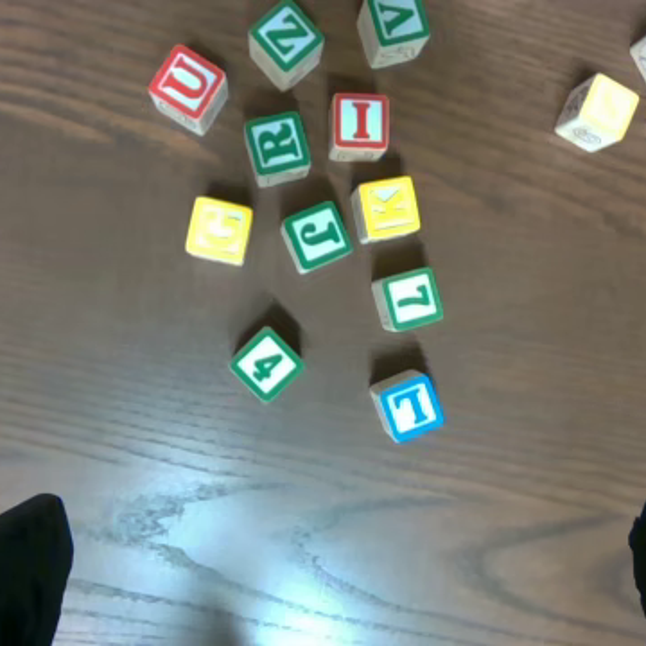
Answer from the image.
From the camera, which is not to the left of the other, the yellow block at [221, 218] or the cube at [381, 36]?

the cube

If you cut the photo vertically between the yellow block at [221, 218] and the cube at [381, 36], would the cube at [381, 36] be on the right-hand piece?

yes

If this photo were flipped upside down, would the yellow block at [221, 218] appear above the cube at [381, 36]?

yes

